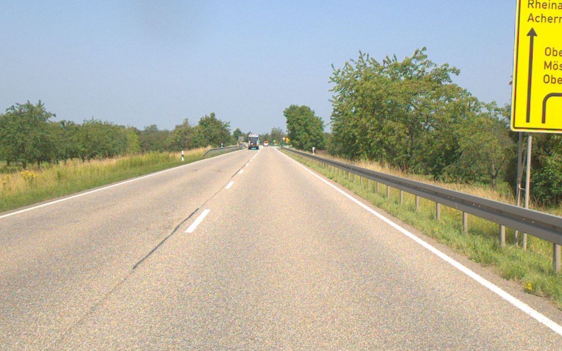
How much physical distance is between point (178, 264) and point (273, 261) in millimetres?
1272

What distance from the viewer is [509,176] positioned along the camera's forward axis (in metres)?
56.4

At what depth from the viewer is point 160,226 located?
1327 centimetres

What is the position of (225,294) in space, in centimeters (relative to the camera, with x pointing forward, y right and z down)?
(749, -58, 117)

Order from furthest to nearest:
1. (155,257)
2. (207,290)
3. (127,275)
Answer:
(155,257)
(127,275)
(207,290)

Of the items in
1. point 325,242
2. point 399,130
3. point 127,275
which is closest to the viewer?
point 127,275

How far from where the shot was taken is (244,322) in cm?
646

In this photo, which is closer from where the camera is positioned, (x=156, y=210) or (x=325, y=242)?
(x=325, y=242)

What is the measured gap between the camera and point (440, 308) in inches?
274

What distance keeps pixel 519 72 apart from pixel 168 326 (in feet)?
27.0

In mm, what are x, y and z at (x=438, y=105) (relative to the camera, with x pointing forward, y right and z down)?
(38613, 8521, -3591)

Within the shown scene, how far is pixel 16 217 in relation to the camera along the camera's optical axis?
14381 millimetres

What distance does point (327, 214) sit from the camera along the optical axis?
16.2 meters

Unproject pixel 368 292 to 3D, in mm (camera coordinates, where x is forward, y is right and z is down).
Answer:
(7649, 930, 1175)

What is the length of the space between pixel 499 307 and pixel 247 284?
2.67 metres

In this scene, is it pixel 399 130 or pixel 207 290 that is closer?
pixel 207 290

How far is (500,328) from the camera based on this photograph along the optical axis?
6161 millimetres

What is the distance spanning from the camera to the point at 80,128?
7992cm

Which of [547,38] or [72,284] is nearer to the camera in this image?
[72,284]

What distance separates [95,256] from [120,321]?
11.9ft

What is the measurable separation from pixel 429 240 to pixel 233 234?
10.8 ft

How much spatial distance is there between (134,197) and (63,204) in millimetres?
2842

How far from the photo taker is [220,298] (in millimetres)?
7292
